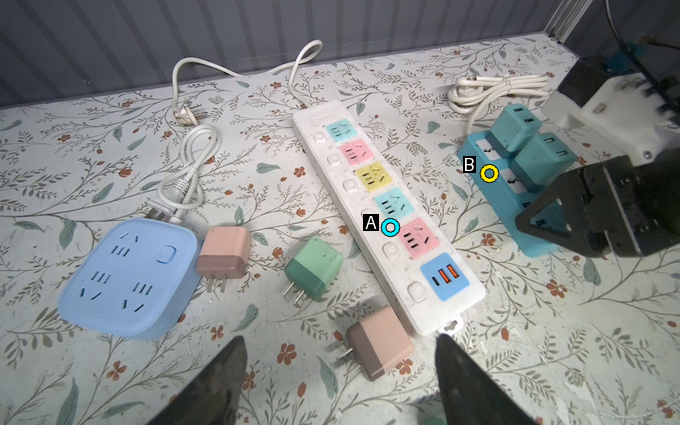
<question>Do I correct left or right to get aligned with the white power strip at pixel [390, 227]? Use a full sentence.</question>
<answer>To line up with the white power strip at pixel [390, 227], the gripper must shift right.</answer>
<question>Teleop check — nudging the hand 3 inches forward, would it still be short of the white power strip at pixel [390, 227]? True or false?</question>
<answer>true</answer>
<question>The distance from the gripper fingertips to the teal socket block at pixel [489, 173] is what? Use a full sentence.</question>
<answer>The teal socket block at pixel [489, 173] lies roughly 11.2 inches from the fingertips.</answer>
